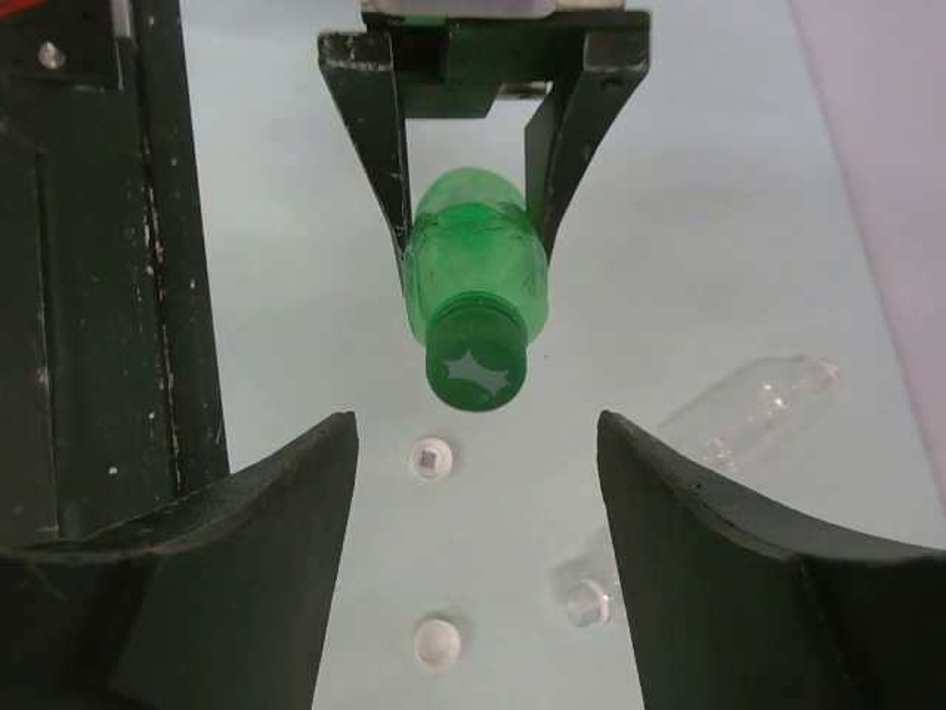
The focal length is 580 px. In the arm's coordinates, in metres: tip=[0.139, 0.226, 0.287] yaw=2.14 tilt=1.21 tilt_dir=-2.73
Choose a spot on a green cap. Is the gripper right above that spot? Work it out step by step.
Green cap: at (478, 343)
Spot straight below the gripper: (327, 489)
Gap right in the picture ≈ 0.002 m
Gap up in the picture ≈ 0.024 m
Picture right, in the arm's axes = (cos(yaw), sin(yaw)) = (cos(2.14), sin(2.14)) = (-0.539, 0.842)
Picture up, in the arm's axes = (-sin(yaw), cos(yaw)) = (-0.842, -0.539)
Move = gap right * picture right + gap up * picture up = 0.002 * (-0.539, 0.842) + 0.024 * (-0.842, -0.539) = (-0.021, -0.011) m
Goal = tip + move = (0.139, 0.226) + (-0.021, -0.011) = (0.118, 0.215) m
Distance to move = sqrt((-0.021)^2 + (-0.011)^2) = 0.024 m
Lined up (within 0.02 m)? 0.024 >= 0.02, so no
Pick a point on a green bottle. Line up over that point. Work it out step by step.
Green bottle: at (475, 258)
Spot straight below the gripper: (327, 489)
Gap right in the picture ≈ 0.011 m
Gap up in the picture ≈ 0.062 m
Picture right, in the arm's axes = (cos(yaw), sin(yaw)) = (cos(2.14), sin(2.14)) = (-0.539, 0.842)
Picture up, in the arm's axes = (-sin(yaw), cos(yaw)) = (-0.842, -0.539)
Move = gap right * picture right + gap up * picture up = 0.011 * (-0.539, 0.842) + 0.062 * (-0.842, -0.539) = (-0.058, -0.024) m
Goal = tip + move = (0.139, 0.226) + (-0.058, -0.024) = (0.081, 0.202) m
Distance to move = sqrt((-0.058)^2 + (-0.024)^2) = 0.063 m
Lined up already (within 0.02 m)? 0.063 >= 0.02, so no
